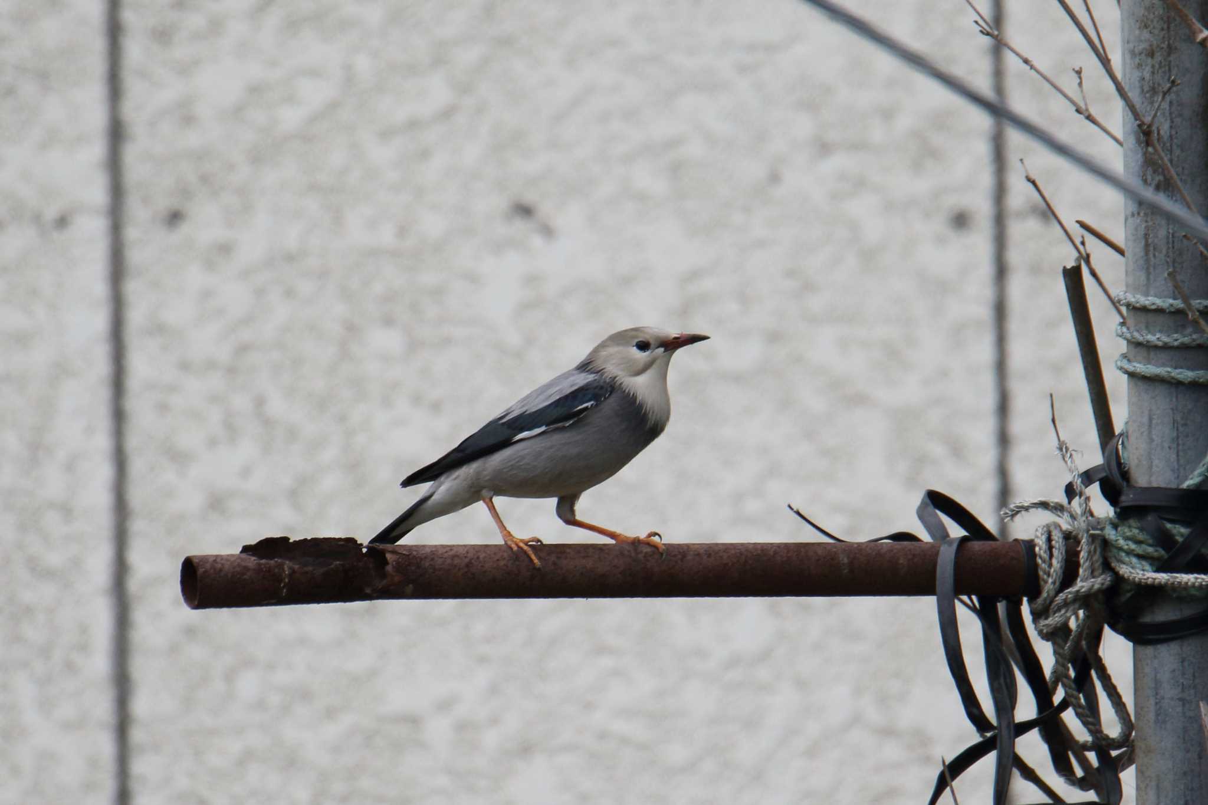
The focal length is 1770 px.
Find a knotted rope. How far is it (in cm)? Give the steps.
Position in the image: (1075, 604)
Edges: (1059, 434), (1097, 746)
Apparent span = sqrt((1097 - 1059)^2 + (746 - 434)^2) = 314 px
Physical span ≈ 15.9 cm
Depth = focal length * physical span / apparent span = 1770 * 15.9 / 314 = 89.6 cm
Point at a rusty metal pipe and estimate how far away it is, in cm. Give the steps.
Position in the image: (591, 574)
Edges: (180, 574), (1026, 567)
Apparent span = sqrt((1026 - 180)^2 + (574 - 567)^2) = 846 px
Physical span ≈ 43.2 cm
Depth = focal length * physical span / apparent span = 1770 * 43.2 / 846 = 90.4 cm
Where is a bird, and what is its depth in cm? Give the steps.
Position in the image: (558, 440)
Edges: (370, 542), (708, 337)
Apparent span = sqrt((708 - 370)^2 + (542 - 337)^2) = 395 px
Physical span ≈ 24.7 cm
Depth = focal length * physical span / apparent span = 1770 * 24.7 / 395 = 110.7 cm
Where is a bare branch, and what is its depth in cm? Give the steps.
Position in the image: (1072, 240)
Edges: (1020, 160), (1125, 320)
Apparent span = sqrt((1125 - 1020)^2 + (320 - 160)^2) = 191 px
Physical span ≈ 10.1 cm
Depth = focal length * physical span / apparent span = 1770 * 10.1 / 191 = 93.6 cm
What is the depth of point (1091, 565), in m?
0.890
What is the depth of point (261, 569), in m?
0.853
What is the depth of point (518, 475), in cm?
107.3
